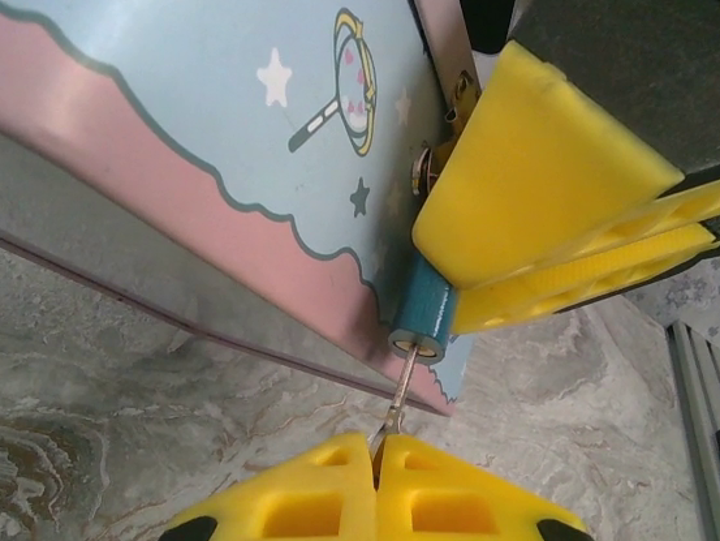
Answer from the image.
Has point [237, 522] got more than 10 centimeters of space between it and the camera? no
